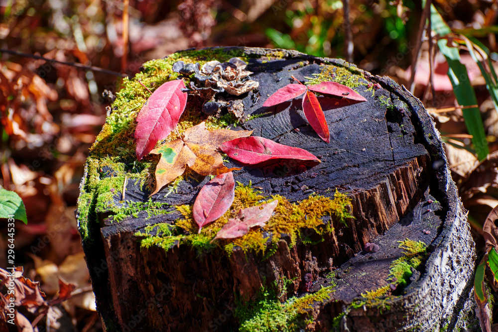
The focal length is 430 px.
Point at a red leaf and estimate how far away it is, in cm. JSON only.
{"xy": [262, 151], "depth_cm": 24.8}
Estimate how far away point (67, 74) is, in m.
0.51
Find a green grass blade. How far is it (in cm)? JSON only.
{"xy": [460, 85], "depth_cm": 37.2}
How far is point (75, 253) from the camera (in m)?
0.42
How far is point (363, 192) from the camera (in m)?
0.23
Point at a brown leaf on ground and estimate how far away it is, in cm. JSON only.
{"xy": [193, 154], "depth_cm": 25.1}
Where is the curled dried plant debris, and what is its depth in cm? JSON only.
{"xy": [219, 75], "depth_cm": 29.0}
